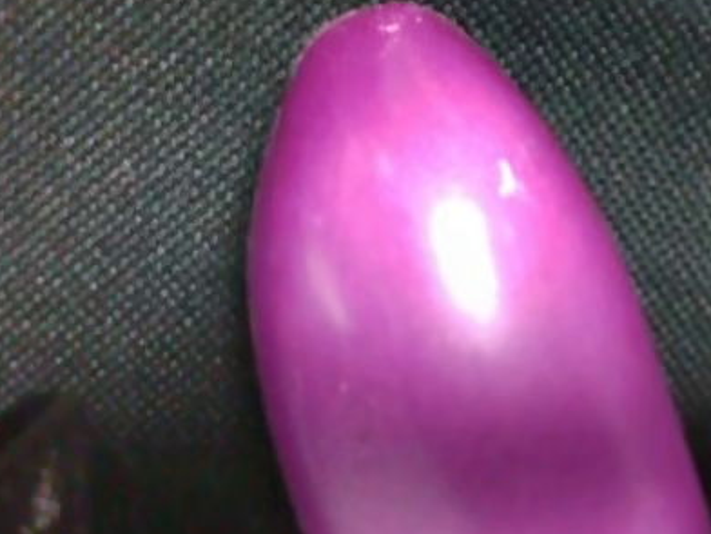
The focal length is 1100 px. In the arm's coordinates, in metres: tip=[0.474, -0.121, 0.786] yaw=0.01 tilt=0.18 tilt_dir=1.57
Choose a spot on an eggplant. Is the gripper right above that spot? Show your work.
Eggplant: pixel (465, 360)
Going straight down, the gripper lands at: (506, 450)
Offset right in the image ≈ -0.004 m
Offset up in the image ≈ 0.010 m
Image right, in the arm's axes = (cos(yaw), sin(yaw)) = (cos(0.01), sin(0.01)) = (1.000, 0.010)
Image up, in the arm's axes = (-sin(yaw), cos(yaw)) = (-0.010, 1.000)
Move = offset right × image right + offset up × image up = -0.004 × (1.000, 0.010) + 0.010 × (-0.010, 1.000) = (-0.004, 0.010) m
Target = tip + move = (0.474, -0.121) + (-0.004, 0.010) = (0.470, -0.111) m
Length of the move = √((-0.004)² + 0.010²) = 0.011 m
Lined up (within 0.02 m)? 0.011 < 0.02, so yes
